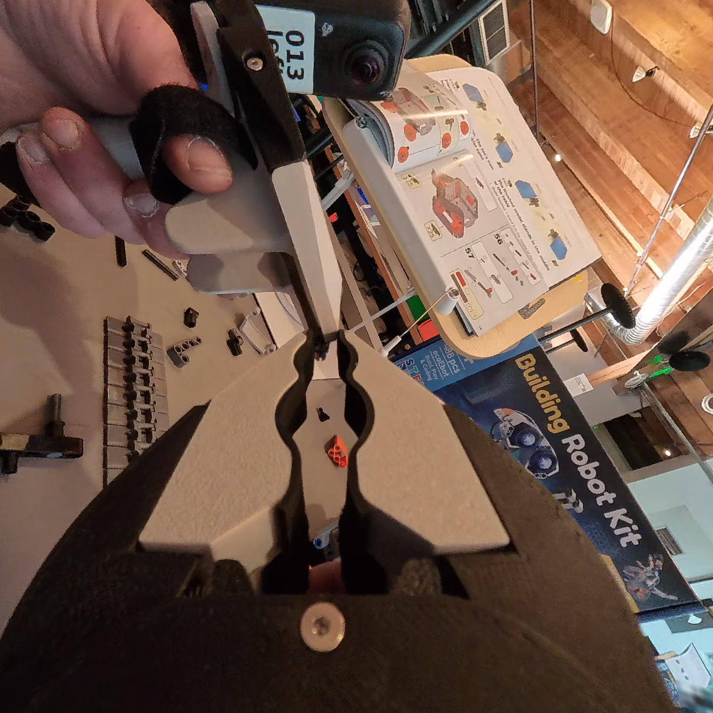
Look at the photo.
Which is nearer to us in this shot, the stand at 486,345 or the spot at pixel 98,230?
Options: the stand at 486,345 | the spot at pixel 98,230
the spot at pixel 98,230
What is the direct line distance between the spot at pixel 315,13 and the spot at pixel 712,98?
Options: 301 cm | 424 cm
424 cm
camera to the spot at pixel 320,557 distance pls
Options: 9 cm | 15 cm | 24 cm | 6 cm
24 cm
camera to the spot at pixel 539,532 distance pls
Options: 15 cm | 7 cm | 31 cm
7 cm
I need to know: is the spot at pixel 592,242 nearer the camera than the spot at pixel 247,224 is?
Options: Yes | No
No
Which one is less deep in the scene, the spot at pixel 315,13 or the spot at pixel 712,98?
Options: the spot at pixel 712,98 | the spot at pixel 315,13
the spot at pixel 315,13
